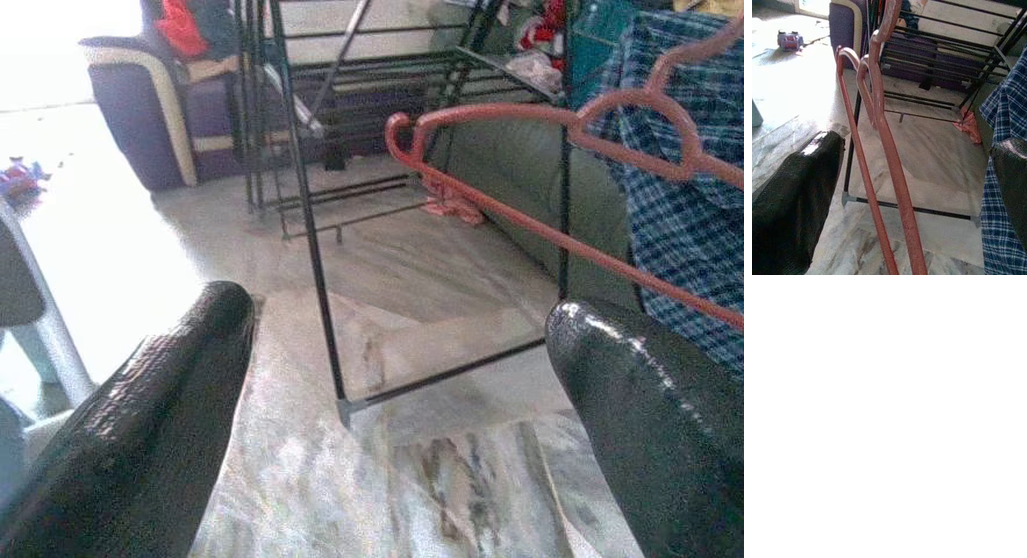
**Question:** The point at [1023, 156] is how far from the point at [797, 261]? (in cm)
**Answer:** My estimate is 7.8 cm.

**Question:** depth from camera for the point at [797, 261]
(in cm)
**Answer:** Around 6.6 cm.

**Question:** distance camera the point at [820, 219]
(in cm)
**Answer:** 8.1 cm from the camera.

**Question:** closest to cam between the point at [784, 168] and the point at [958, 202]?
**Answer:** The point at [784, 168], it seems.

